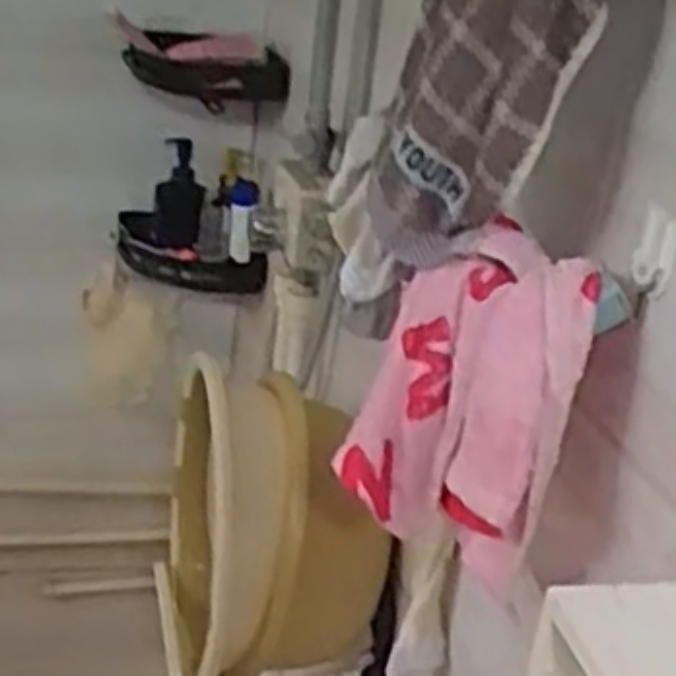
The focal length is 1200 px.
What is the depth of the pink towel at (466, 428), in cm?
71.9
